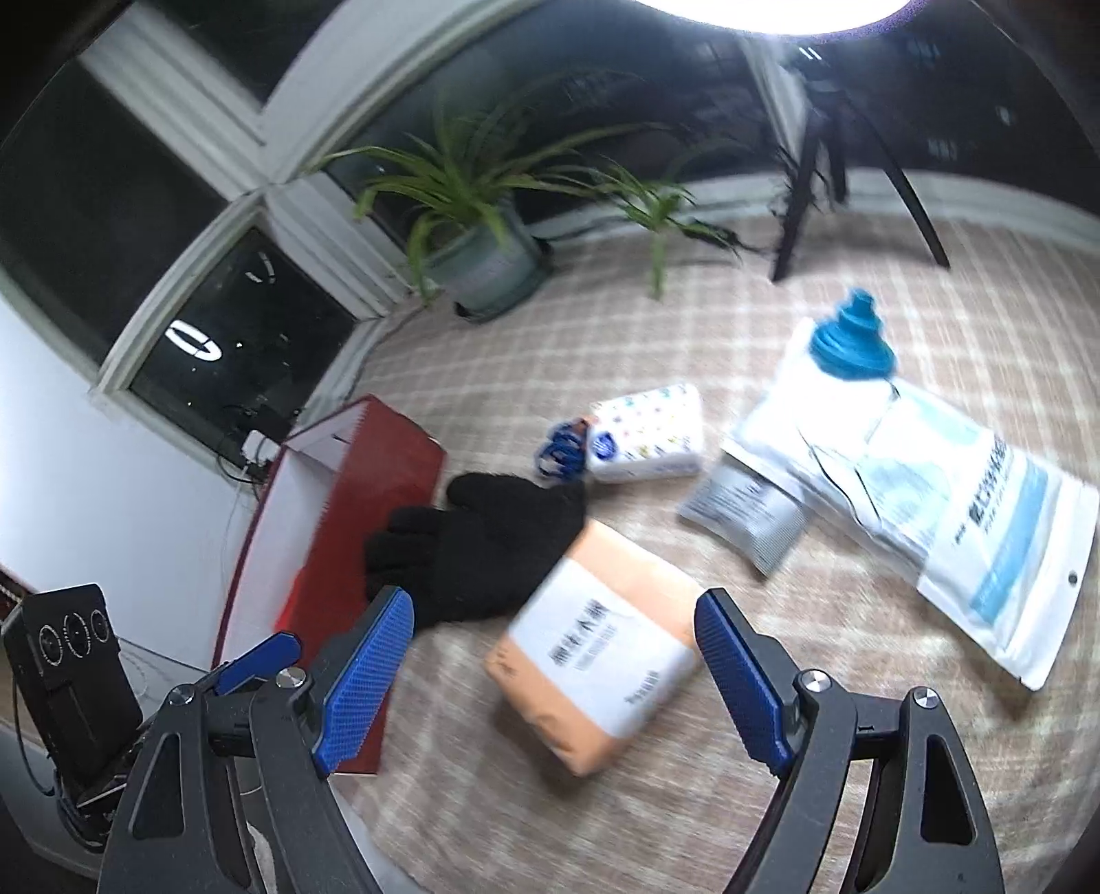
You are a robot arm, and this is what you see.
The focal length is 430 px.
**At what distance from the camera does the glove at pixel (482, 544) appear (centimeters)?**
About 30.5cm.

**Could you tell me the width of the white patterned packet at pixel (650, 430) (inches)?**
About 2.9in.

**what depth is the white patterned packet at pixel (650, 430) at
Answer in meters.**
About 0.258m.

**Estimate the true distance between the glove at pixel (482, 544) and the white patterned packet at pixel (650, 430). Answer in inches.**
About 5.7in.

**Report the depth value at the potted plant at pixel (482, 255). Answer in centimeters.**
About 41.6cm.

